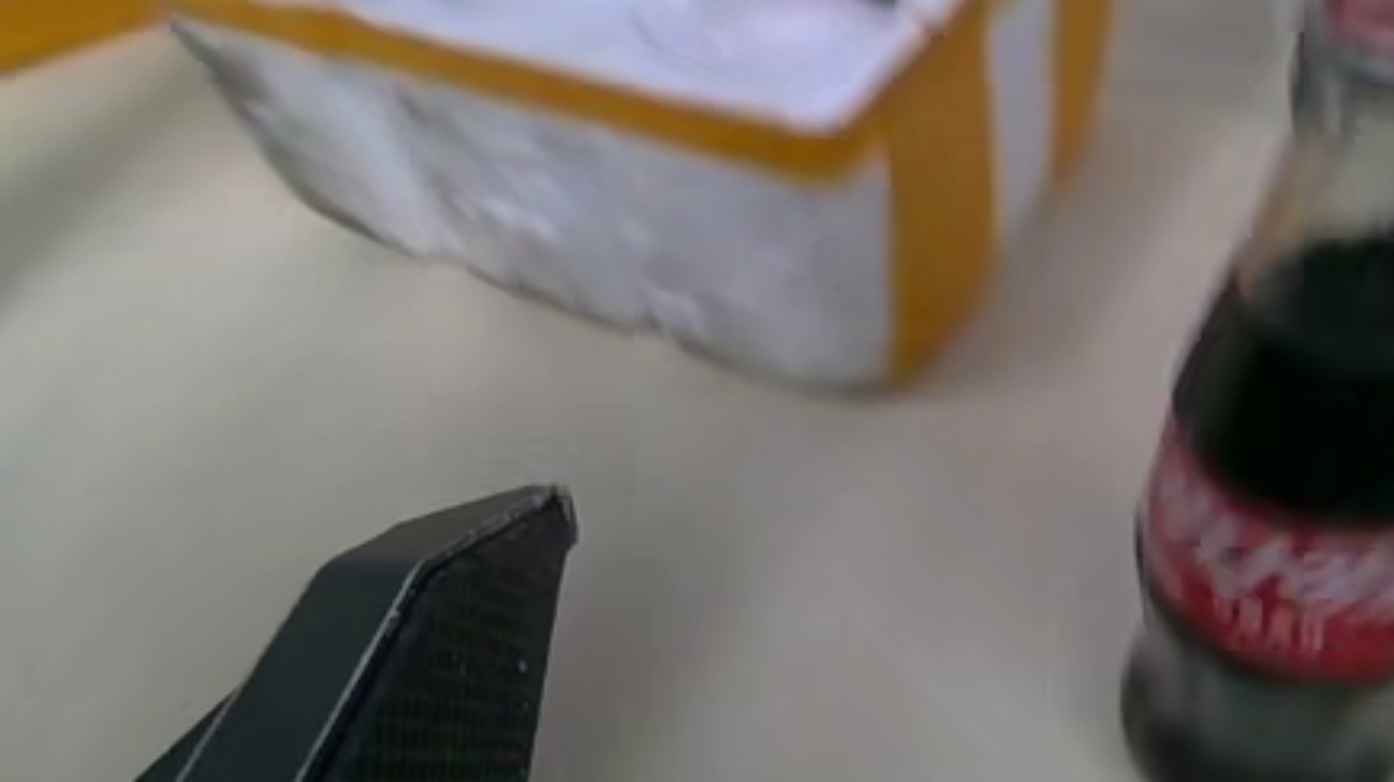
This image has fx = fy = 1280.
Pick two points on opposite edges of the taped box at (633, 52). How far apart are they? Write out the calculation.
Physical size ≈ 27.4 cm
Edges: (169, 10), (1095, 94)
Apparent size = √((1095 − 169)² + (94 − 10)²) = 930 px
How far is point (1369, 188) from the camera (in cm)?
16.6
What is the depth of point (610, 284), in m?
0.360
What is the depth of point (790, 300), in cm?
31.9
